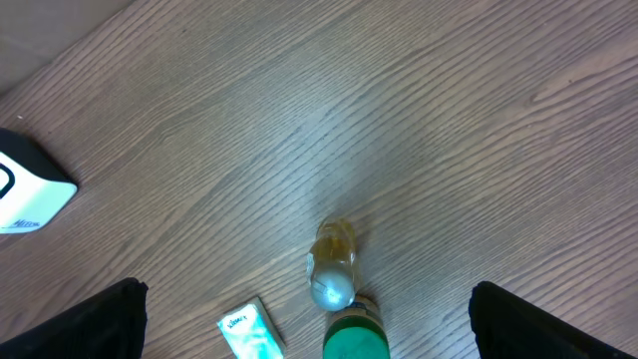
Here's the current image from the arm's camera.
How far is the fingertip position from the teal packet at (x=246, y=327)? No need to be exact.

The fingertips are 33 centimetres from the teal packet at (x=246, y=327).

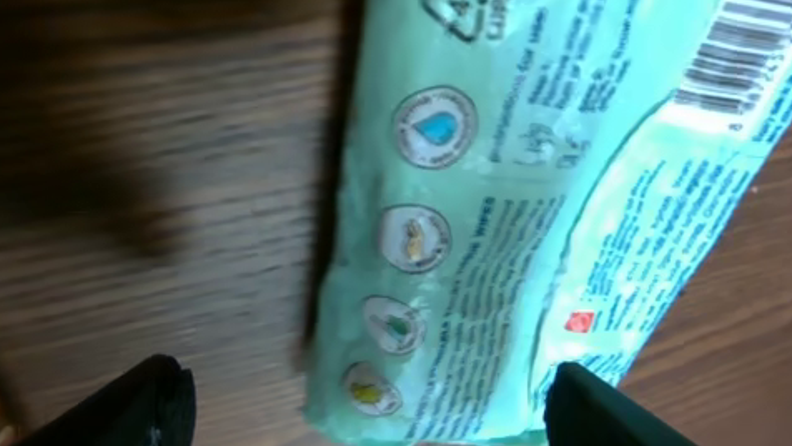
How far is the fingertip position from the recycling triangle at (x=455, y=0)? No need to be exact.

The fingertips are 7 centimetres from the recycling triangle at (x=455, y=0).

